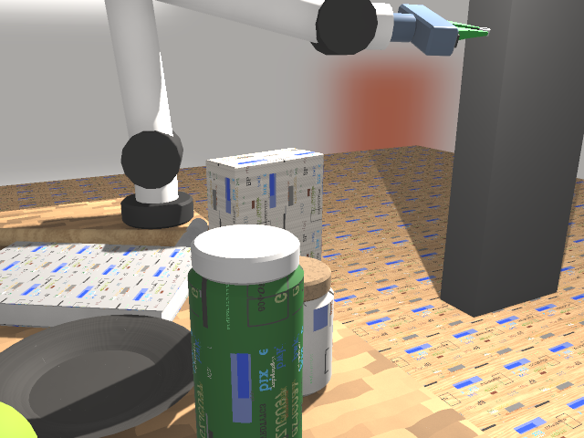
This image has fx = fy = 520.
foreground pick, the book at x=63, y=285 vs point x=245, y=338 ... point x=245, y=338
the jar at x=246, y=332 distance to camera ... 27.4 centimetres
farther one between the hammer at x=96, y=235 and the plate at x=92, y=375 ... the hammer
